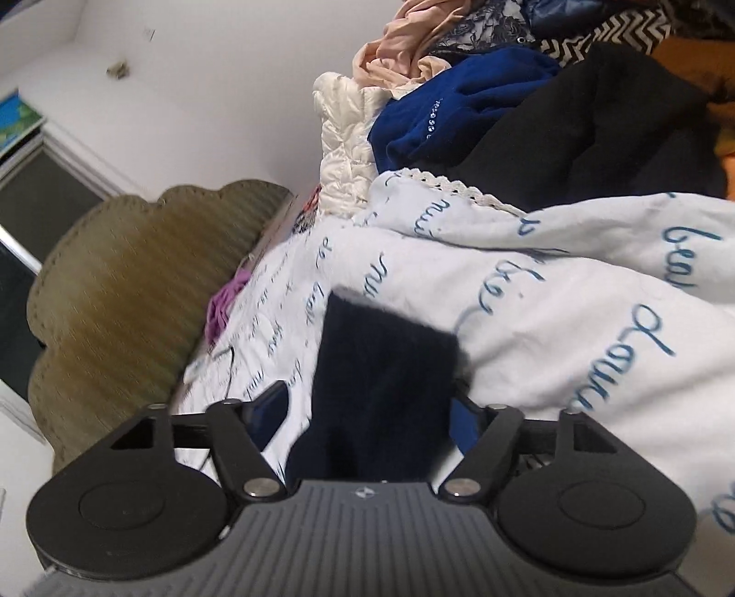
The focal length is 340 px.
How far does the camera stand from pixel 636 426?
6.6 centimetres

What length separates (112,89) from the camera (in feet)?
4.464

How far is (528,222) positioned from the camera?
13.1 centimetres

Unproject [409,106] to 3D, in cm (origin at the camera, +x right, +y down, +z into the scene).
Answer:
(5.0, -22.6, 33.4)

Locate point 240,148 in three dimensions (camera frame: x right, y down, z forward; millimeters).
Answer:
(-753, -970, 1817)

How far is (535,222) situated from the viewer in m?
0.128

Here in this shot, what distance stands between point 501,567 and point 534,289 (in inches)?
4.06

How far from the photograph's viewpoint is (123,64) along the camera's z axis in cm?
136.2

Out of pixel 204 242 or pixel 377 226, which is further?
pixel 204 242

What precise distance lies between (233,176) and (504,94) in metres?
1.905

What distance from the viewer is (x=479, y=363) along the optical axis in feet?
0.413

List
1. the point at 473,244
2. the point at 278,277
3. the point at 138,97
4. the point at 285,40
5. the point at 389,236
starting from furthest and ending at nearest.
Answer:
1. the point at 138,97
2. the point at 285,40
3. the point at 278,277
4. the point at 389,236
5. the point at 473,244

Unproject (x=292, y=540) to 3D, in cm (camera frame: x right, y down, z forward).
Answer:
(-1.1, 3.6, 4.3)

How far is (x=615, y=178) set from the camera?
0.356ft

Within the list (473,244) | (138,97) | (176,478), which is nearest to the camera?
(176,478)

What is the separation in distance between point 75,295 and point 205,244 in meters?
0.693

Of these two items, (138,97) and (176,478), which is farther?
(138,97)

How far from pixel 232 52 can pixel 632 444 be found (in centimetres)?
203.7

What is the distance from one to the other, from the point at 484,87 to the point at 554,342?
26.0 centimetres

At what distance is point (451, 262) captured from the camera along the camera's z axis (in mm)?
152

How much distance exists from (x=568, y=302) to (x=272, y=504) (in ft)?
0.353

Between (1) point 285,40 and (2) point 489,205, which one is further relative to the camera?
(1) point 285,40

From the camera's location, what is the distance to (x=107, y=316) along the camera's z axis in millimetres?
1082
